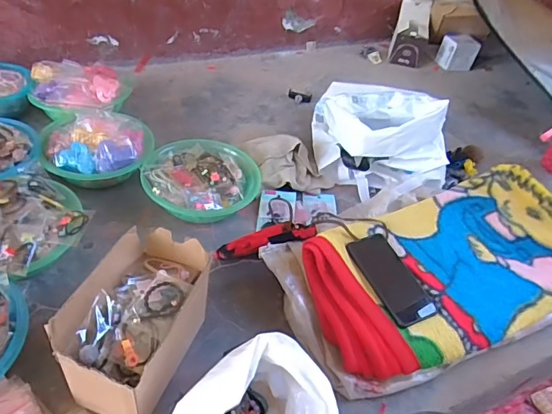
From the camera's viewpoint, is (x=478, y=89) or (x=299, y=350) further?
(x=478, y=89)

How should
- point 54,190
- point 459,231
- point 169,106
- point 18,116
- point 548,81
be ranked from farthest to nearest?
1. point 548,81
2. point 169,106
3. point 18,116
4. point 459,231
5. point 54,190

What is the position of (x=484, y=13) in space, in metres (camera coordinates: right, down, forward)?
(0.681, -0.637, 1.527)

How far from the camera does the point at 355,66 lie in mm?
1607

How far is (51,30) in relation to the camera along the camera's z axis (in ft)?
3.90

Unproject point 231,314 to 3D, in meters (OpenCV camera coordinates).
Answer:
(-0.077, 0.184, 0.768)

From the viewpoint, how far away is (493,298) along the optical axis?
78.5 cm

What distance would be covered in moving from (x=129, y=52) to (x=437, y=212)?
994mm

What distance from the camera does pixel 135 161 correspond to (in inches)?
36.10

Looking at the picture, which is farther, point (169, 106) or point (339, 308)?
point (169, 106)

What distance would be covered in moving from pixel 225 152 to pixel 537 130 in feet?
3.58

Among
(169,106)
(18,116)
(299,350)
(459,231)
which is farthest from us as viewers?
(169,106)

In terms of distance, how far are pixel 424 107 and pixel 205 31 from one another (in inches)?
28.80

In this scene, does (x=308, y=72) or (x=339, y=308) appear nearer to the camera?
(x=339, y=308)

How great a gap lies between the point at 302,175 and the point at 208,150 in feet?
0.74

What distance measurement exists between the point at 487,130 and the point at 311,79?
565 mm

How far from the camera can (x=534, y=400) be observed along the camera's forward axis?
969 millimetres

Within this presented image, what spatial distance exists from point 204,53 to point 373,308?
1069mm

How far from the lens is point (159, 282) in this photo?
60.8 cm

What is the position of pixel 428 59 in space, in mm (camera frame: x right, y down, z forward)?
(572, -556, 1739)

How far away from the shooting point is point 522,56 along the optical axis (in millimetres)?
1492

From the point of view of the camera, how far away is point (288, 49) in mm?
1608

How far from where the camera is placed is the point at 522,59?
4.846 ft
